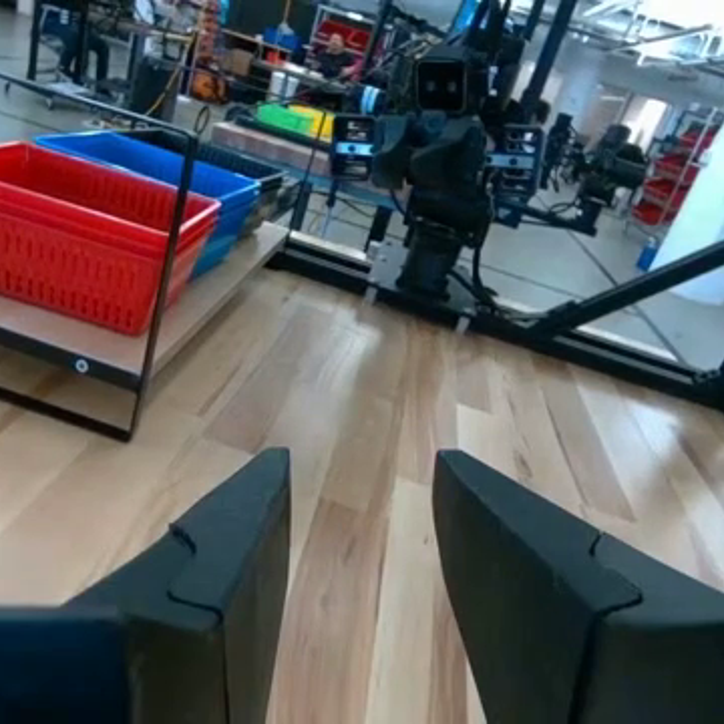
Query: How should I move — left/right, up/down — so the gripper aims at the blue basket at column 236, row 200? Use cm.
Result: 7.2 to the left, 0.6 up
Query: left shift needed to align gripper with the red basket at column 53, row 222?
Result: yes
Query: What's the forward offset of the red basket at column 53, row 222 from the fingertips along the tool axis? Use cm. Just the number.
Result: 28.2
Query: depth from camera for the blue basket at column 236, row 200
Use cm. Just the number.
Result: 50.4
